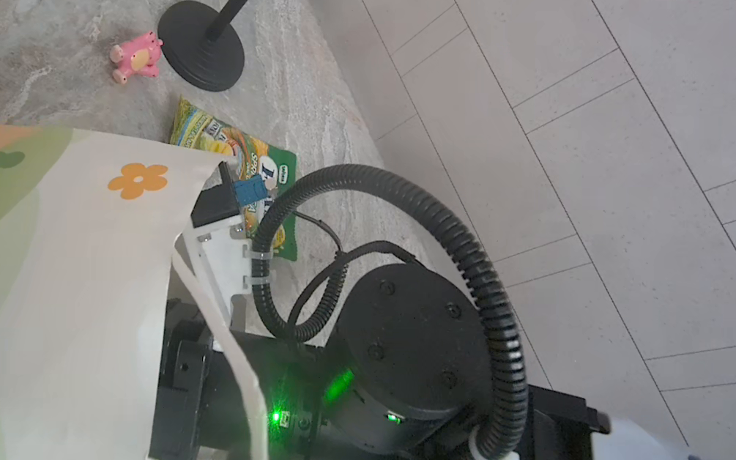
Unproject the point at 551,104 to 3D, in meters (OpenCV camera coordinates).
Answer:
(0.224, -0.154, 0.688)

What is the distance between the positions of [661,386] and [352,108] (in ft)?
1.681

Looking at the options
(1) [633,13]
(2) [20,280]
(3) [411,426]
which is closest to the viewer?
(2) [20,280]

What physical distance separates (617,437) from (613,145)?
1.564 feet

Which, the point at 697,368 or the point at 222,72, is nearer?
the point at 222,72

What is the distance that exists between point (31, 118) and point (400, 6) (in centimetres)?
55.4

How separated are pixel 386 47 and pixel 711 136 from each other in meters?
0.407

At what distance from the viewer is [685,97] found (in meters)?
0.622

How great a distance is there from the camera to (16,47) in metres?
0.386

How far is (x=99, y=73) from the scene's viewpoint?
1.461 ft

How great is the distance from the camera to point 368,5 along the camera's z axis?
77.7cm

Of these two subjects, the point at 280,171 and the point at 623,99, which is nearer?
the point at 280,171

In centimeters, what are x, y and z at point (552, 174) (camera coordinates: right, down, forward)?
(23.0, -7.1, 71.3)

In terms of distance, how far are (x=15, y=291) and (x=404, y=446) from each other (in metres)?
0.161

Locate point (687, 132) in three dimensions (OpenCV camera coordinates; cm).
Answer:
(33.9, -10.5, 63.1)

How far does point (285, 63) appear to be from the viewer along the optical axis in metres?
0.670

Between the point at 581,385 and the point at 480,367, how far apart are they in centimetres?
62.8

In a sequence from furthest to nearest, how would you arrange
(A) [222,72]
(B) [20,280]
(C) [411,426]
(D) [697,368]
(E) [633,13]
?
(D) [697,368], (E) [633,13], (A) [222,72], (C) [411,426], (B) [20,280]

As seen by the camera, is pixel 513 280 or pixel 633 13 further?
pixel 513 280

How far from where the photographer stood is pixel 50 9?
0.422 m

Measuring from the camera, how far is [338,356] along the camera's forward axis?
0.680 feet

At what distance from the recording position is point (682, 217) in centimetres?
65.7

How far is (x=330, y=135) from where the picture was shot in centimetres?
69.0
